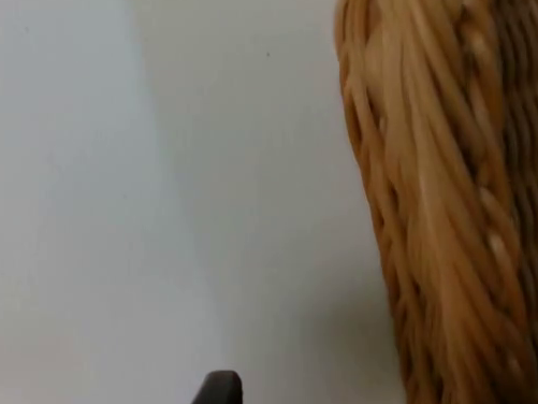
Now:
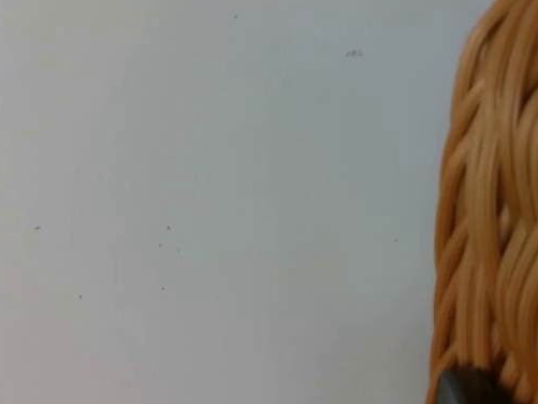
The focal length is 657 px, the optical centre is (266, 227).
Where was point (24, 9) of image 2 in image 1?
out of view
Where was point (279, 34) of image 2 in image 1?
out of view
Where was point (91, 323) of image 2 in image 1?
out of view
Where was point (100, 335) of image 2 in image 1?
out of view
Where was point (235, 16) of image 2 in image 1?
out of view
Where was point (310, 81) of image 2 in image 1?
out of view
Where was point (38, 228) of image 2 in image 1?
out of view
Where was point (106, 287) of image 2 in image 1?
out of view
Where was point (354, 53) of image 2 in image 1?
out of view
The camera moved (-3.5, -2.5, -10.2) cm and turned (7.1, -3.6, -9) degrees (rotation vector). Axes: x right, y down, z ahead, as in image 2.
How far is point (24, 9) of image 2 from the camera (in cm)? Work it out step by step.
Same point in image 1: out of view, so can't triangulate
Depth ≈ 20.5 cm
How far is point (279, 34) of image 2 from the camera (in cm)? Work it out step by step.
Same point in image 1: out of view, so can't triangulate
Depth ≈ 23.7 cm
